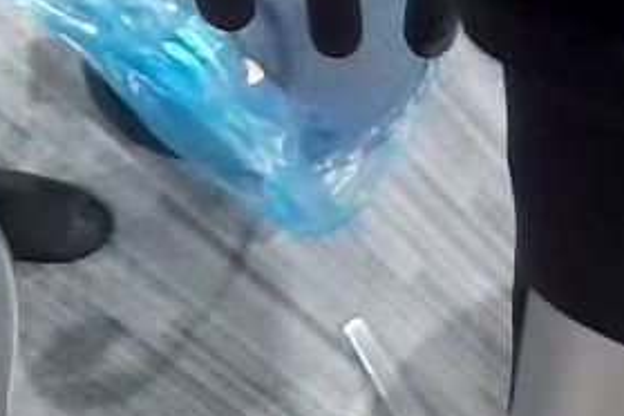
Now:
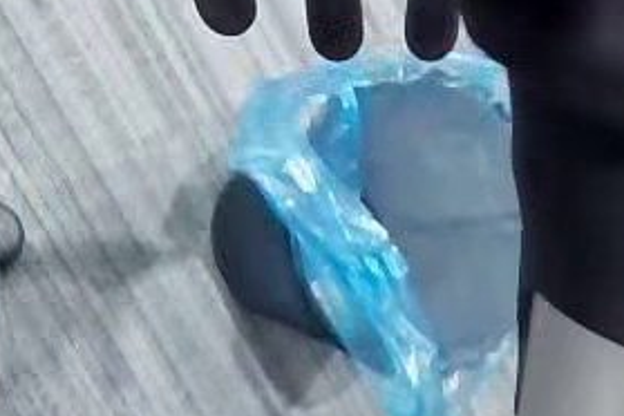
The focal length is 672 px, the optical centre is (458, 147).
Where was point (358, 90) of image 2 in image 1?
out of view
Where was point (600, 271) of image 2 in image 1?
on the gripper
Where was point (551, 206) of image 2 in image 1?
on the gripper
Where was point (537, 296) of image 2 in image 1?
on the gripper
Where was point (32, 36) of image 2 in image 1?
out of view
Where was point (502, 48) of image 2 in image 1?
on the gripper
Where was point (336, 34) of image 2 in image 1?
on the gripper
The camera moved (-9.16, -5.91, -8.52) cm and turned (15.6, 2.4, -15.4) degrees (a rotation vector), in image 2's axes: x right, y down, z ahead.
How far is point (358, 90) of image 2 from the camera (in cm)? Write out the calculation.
In image 1: out of view, so can't triangulate
Depth ≈ 45.4 cm
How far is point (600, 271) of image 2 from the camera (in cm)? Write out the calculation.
In image 1: it moves with the camera, so can't triangulate
Depth ≈ 7.0 cm
